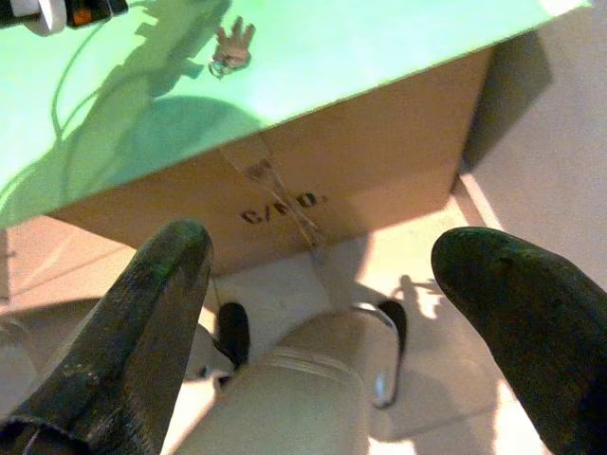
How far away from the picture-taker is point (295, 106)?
0.966 feet

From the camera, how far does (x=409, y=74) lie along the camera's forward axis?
0.28 metres

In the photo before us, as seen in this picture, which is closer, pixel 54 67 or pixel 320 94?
pixel 320 94

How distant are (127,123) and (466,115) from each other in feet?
1.17

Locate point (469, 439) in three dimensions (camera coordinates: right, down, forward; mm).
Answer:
(289, 359, 647)

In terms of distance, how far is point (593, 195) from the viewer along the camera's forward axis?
38.7cm

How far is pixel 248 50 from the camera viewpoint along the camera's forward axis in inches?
12.70

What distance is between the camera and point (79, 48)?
1.259ft

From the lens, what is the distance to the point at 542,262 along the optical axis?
0.07 metres

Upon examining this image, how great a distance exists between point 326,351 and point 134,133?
0.817 feet

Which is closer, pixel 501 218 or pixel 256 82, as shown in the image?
pixel 256 82

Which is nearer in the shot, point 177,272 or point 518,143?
point 177,272

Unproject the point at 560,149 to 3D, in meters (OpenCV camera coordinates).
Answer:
(0.281, -0.084, 0.409)

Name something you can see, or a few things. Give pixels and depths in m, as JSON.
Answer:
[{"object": "brown cardboard box", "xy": [314, 204], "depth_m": 0.556}, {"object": "pale tiled floor", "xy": [314, 283], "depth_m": 0.789}]

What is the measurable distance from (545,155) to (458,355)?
0.40m

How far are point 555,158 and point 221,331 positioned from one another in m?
0.61

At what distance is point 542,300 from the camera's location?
0.07 metres

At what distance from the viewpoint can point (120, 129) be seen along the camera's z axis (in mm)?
341
